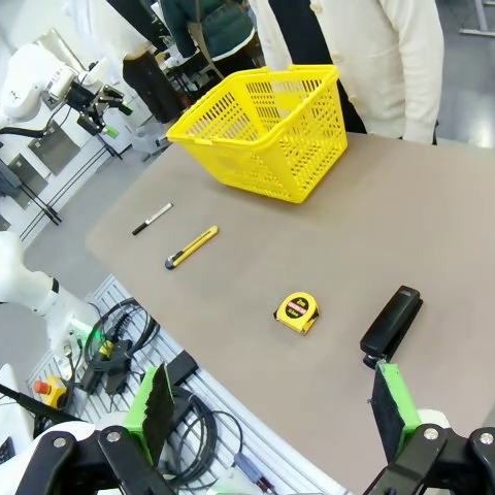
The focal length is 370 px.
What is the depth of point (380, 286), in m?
0.553
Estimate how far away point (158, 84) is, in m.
2.382
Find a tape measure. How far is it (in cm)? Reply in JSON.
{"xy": [296, 311], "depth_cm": 56.9}
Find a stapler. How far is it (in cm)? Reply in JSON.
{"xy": [392, 320], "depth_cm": 46.3}
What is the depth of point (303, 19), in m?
0.728
